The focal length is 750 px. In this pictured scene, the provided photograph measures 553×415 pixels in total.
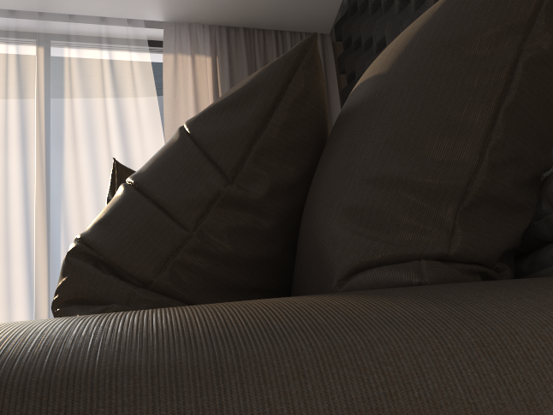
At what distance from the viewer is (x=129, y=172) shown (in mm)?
1479

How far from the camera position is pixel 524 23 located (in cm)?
91

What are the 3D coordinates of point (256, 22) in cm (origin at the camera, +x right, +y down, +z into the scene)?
(-11, -103, 418)

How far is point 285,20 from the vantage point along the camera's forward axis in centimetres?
418

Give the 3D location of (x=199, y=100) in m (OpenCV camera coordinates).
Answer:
(-0.40, -0.57, 4.03)

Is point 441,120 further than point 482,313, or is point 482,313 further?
point 441,120

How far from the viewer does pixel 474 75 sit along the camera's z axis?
0.91 metres

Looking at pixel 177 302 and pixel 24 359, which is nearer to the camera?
pixel 24 359

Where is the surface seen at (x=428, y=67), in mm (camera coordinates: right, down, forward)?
(192, -178, 936)

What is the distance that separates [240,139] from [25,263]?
2880 millimetres

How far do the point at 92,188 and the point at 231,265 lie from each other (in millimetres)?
2889

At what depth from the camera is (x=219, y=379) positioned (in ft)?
1.43

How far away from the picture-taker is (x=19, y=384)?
0.43 metres

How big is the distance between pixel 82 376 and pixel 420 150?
1.85ft

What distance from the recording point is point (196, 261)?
107cm

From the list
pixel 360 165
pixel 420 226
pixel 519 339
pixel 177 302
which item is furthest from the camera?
pixel 177 302

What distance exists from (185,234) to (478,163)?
0.42 meters

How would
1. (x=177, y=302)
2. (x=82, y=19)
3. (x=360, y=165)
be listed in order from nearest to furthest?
1. (x=360, y=165)
2. (x=177, y=302)
3. (x=82, y=19)

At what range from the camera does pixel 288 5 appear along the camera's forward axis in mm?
4008

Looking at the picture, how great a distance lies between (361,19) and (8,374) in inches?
137

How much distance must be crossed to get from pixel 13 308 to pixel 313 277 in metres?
2.97

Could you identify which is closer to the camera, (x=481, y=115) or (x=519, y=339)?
(x=519, y=339)

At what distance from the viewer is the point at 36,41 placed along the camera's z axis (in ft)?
12.8
